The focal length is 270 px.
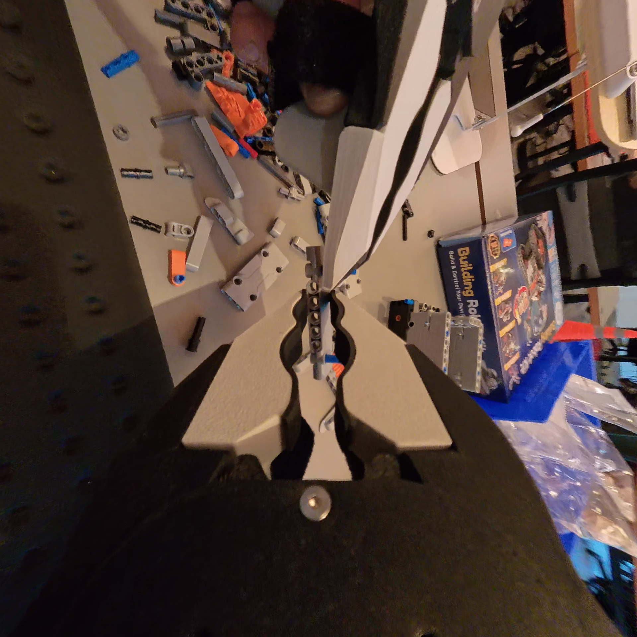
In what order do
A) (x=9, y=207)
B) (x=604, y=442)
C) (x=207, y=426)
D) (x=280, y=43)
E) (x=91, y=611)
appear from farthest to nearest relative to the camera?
(x=604, y=442)
(x=9, y=207)
(x=280, y=43)
(x=207, y=426)
(x=91, y=611)

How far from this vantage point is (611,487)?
0.353m

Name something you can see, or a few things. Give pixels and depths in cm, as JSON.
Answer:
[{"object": "printed box", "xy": [500, 310], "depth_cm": 34.0}, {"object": "blue bin", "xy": [534, 389], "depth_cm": 36.9}]

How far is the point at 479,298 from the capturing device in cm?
34.0

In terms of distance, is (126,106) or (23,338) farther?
(126,106)

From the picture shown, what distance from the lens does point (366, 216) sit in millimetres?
107

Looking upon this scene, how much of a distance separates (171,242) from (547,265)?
582 millimetres

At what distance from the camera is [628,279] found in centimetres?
101.1

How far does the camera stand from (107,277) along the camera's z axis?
141mm

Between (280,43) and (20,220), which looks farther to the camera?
(20,220)

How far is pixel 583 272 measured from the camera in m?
1.117

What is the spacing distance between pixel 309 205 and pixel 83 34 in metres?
0.164

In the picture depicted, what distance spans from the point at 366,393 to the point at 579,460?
473 mm

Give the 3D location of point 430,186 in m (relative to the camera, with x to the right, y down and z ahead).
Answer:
(0.151, -0.178, 0.360)

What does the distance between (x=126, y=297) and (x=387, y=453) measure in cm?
15.5

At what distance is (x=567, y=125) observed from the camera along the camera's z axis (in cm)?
296.2

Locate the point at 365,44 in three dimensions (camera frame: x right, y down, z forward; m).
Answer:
(0.015, -0.089, 0.086)

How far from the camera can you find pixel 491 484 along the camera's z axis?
0.056m
